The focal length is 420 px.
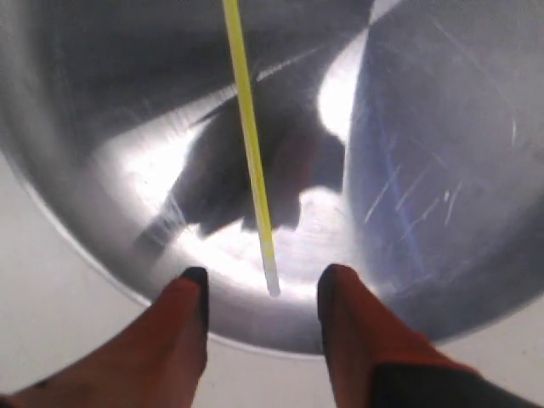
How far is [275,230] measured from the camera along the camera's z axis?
17.1 centimetres

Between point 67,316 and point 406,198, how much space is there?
14.7 centimetres

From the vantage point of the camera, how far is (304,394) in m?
0.20

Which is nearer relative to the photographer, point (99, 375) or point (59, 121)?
point (99, 375)

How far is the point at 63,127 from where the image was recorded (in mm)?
148

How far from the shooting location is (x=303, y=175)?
0.17 m

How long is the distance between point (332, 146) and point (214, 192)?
49mm

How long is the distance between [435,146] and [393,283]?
0.06 m

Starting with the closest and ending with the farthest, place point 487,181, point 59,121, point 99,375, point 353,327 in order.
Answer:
point 99,375 < point 353,327 < point 59,121 < point 487,181

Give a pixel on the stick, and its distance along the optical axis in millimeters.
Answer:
(247, 127), 157 millimeters

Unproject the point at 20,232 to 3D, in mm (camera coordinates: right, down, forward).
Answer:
(-94, 17, 159)

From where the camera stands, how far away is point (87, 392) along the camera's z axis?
0.197 ft

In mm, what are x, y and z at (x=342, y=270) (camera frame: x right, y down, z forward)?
(19, 22, 113)

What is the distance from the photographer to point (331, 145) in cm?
16.2

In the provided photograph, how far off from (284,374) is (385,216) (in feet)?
0.28

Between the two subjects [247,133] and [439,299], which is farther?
[439,299]

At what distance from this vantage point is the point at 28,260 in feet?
0.54

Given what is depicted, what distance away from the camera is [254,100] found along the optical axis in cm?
15.4
